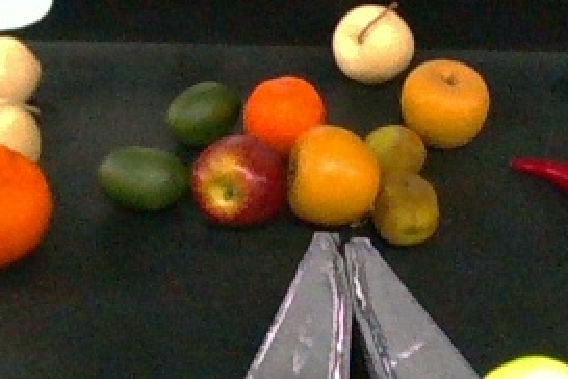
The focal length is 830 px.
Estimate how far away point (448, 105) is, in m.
0.781
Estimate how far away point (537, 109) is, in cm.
86.4
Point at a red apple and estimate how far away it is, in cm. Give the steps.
Pixel: (236, 169)
Endpoints: (192, 180), (286, 180)
Size in the image = 286 - 192 = 94 px
Real size ~ 7.8 cm
Distance from the camera = focal length * real size / size in the image = 830 * 7.8 / 94 = 68.9 cm
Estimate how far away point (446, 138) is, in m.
0.790
